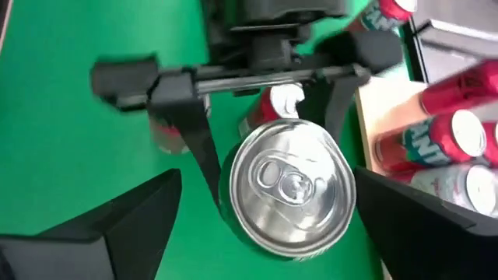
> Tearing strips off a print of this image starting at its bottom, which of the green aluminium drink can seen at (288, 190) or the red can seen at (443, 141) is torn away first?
the green aluminium drink can
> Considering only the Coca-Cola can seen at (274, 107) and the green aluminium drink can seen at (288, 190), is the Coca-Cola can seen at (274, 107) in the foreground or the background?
the background
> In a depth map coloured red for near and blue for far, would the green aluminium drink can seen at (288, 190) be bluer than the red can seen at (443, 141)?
no
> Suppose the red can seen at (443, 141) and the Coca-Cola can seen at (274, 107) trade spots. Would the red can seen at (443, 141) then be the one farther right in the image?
no
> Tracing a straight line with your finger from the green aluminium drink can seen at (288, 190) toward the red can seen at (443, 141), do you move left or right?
right
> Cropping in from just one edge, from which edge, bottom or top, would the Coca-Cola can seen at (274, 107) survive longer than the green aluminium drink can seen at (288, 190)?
bottom
